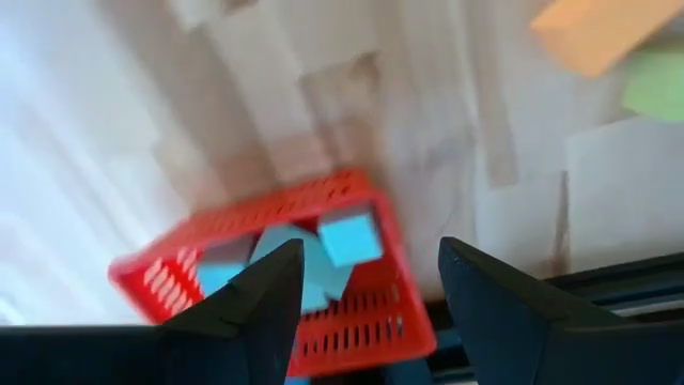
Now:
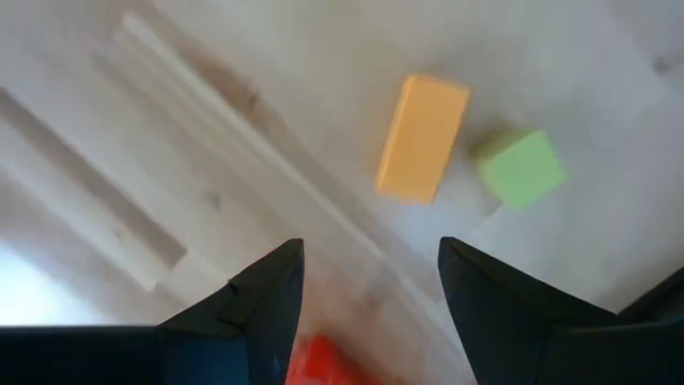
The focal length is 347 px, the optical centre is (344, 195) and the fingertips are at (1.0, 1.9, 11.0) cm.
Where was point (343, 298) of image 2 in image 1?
[408, 143]
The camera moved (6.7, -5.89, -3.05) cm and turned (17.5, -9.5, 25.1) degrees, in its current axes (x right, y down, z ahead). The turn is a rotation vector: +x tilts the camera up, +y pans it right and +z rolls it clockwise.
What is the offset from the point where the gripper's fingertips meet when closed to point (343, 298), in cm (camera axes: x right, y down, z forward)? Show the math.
Same point in image 1: (408, 143)
Lens distortion: small
Corrected for the turn = (408, 143) rotated by (-17.5, 9.5, -25.1) degrees = (461, 211)
Shift in x = 461 - 343 = 118 px
Pixels from centre = 461 - 344 = 117 px
Depth = (focal length · move right - pixels from centre · move ahead) / shift = (347 · 6.7 - 117 · (-3.05)) / 118 = (2324.9 - (-356.85)) / 118 = 2681.75 / 118 = 22.7 cm
Right of the camera = (x - centre x) · depth / focal length = (343 - 344) · 22.7 / 347 = -0.1 cm
Down from the camera = (y - centre y) · depth / focal length = (298 - 195) · 22.7 / 347 = 6.7 cm
From the fingertips = (right, down, depth) - fingertips = (-0.1, 6.7, 22.7) - (1.0, 1.9, 11.0) = (-1.1, 4.8, 11.7) cm
Between the fingers? no
